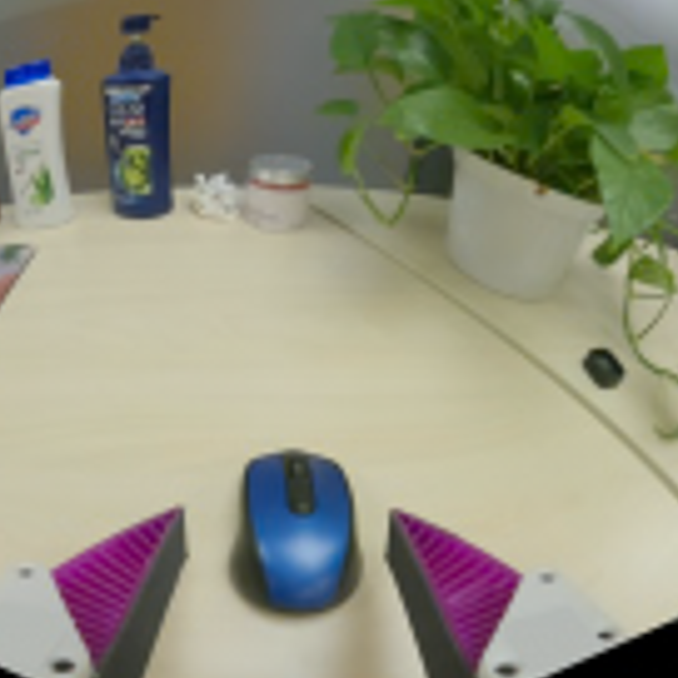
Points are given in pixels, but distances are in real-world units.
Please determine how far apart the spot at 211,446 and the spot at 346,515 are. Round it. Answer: 10 centimeters
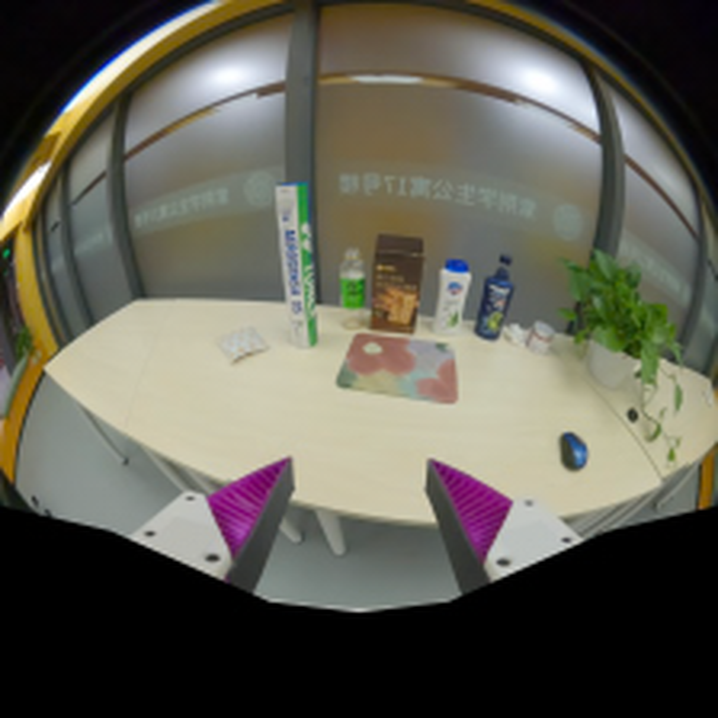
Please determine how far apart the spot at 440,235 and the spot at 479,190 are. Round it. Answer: 19 centimeters
